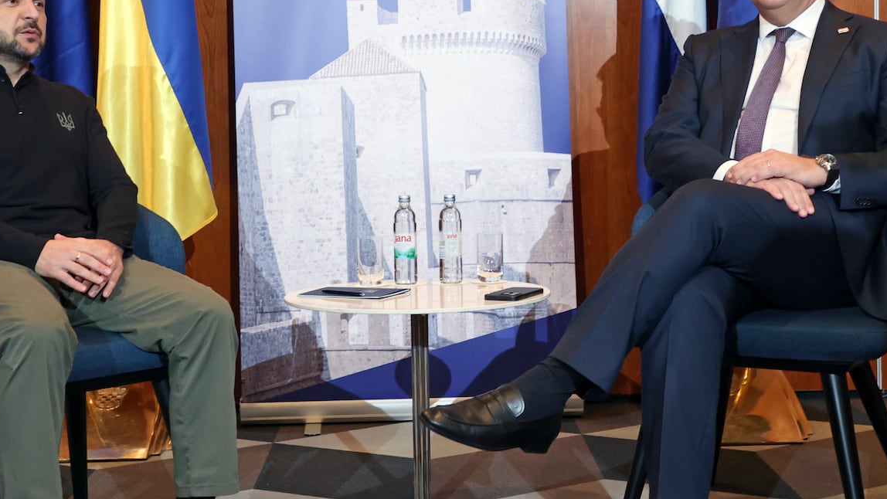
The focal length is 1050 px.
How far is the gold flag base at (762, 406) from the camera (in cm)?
324.8
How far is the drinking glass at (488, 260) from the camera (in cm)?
283.4
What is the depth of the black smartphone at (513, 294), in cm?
245.1
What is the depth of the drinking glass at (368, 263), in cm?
277.9
